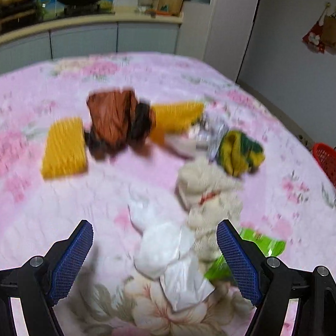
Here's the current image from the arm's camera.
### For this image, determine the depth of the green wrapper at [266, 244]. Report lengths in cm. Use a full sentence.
The image puts the green wrapper at [266, 244] at a depth of 13.5 cm.

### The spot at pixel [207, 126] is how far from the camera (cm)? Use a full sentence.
The distance from the camera to the spot at pixel [207, 126] is 22.0 cm.

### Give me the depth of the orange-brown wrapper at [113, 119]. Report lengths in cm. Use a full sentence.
Judging by eye, the orange-brown wrapper at [113, 119] is 18.7 cm from the camera.

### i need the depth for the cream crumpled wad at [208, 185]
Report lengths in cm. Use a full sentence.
Looking through the camera, the cream crumpled wad at [208, 185] is about 15.6 cm away.

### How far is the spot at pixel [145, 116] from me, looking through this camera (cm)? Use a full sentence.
Seen from the camera, the spot at pixel [145, 116] lies at a depth of 16.8 cm.

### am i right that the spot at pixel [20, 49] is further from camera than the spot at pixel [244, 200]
Yep

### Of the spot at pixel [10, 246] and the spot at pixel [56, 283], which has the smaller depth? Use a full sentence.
In the depth comparison of the spot at pixel [10, 246] and the spot at pixel [56, 283], the closer one is the spot at pixel [56, 283].

